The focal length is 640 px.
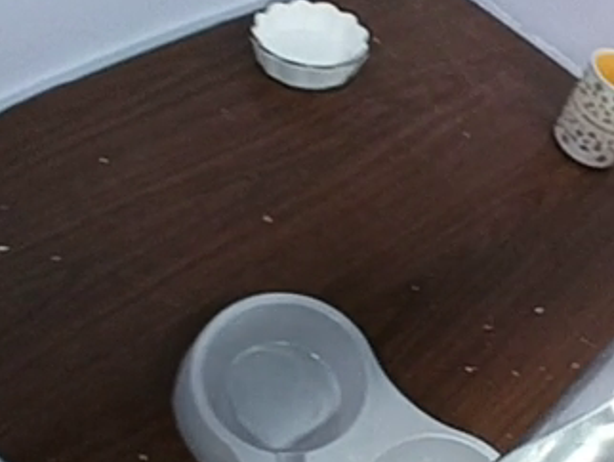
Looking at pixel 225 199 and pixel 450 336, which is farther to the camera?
pixel 225 199

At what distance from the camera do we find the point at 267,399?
1.593ft

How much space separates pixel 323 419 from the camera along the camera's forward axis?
1.578ft

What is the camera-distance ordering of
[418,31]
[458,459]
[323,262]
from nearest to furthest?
1. [458,459]
2. [323,262]
3. [418,31]

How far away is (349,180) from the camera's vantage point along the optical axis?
2.133 ft

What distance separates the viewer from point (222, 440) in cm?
42.0

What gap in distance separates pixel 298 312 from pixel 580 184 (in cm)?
39.9

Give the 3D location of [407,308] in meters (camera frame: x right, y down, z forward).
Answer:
(0.089, 0.069, 0.565)

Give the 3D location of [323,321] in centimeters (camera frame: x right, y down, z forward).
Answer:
(1.3, 7.0, 49.6)

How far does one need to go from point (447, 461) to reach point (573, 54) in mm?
691

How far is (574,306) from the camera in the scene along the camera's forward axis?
1.936 ft

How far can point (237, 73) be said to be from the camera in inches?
28.81

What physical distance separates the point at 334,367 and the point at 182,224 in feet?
0.656

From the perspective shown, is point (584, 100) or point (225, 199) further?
point (584, 100)

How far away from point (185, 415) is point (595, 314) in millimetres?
401

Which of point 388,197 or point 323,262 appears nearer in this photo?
point 323,262

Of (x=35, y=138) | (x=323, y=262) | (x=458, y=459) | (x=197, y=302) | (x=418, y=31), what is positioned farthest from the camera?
(x=418, y=31)

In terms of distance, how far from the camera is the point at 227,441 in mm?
419

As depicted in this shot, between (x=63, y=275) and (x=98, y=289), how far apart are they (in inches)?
1.39

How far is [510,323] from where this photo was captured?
1.867ft

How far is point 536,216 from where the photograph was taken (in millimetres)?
655

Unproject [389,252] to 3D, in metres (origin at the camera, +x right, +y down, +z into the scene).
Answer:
(0.078, 0.021, 0.600)

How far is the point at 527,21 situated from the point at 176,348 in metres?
0.747
